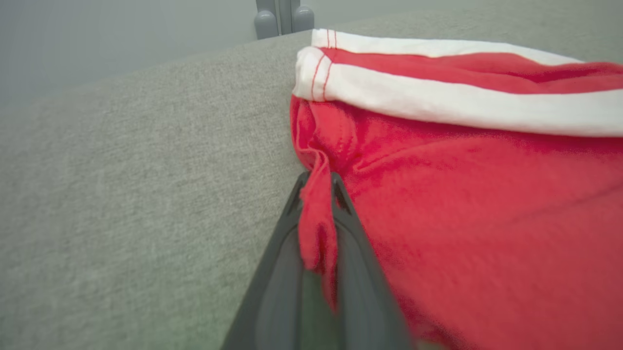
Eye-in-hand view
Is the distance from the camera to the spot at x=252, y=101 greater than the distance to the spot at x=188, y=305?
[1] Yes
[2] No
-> 1
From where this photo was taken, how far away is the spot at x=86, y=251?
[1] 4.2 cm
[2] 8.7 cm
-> 2
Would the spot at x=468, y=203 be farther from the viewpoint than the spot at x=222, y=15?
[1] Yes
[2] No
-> 2
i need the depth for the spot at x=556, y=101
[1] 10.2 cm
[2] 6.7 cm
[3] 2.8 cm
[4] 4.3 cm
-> 1
